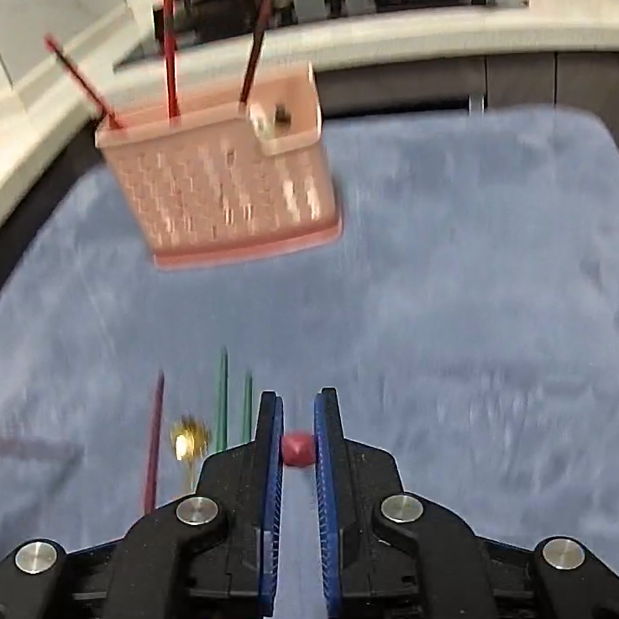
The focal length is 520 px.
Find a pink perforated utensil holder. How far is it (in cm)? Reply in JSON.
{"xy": [215, 187], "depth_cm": 42.9}
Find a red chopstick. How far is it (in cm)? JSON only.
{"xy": [169, 59], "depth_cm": 41.8}
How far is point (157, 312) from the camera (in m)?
0.454
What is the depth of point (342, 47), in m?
0.725
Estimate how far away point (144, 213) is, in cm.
45.6
